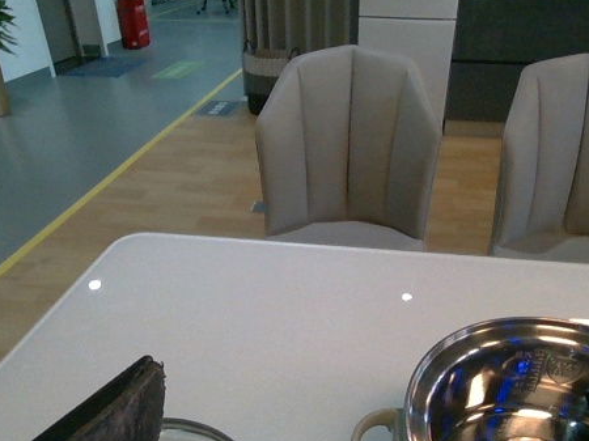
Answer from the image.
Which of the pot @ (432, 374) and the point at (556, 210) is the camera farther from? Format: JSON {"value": "point at (556, 210)"}
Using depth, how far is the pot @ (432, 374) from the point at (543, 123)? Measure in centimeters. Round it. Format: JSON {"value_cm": 106}
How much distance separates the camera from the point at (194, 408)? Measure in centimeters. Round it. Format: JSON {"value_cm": 54}
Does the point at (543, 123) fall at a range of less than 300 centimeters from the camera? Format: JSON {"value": true}
